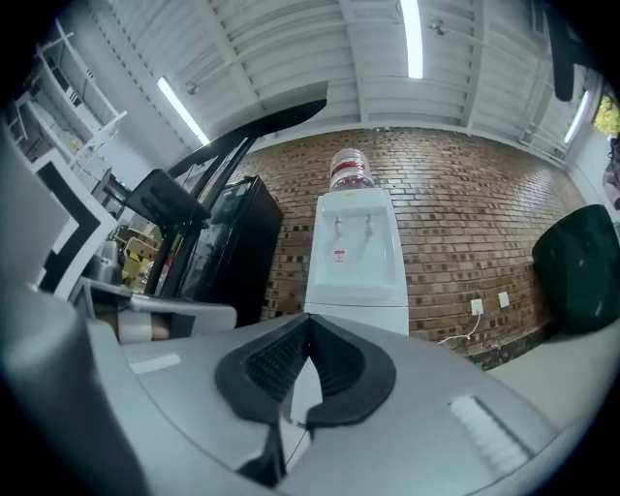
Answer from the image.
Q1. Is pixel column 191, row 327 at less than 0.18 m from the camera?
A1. yep

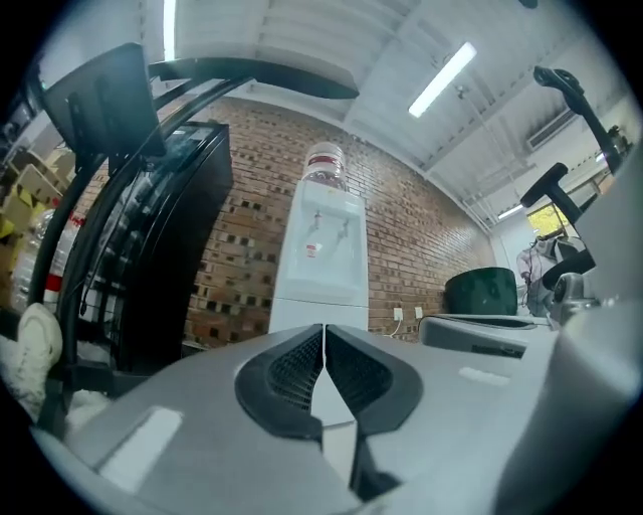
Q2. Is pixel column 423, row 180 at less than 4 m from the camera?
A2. yep

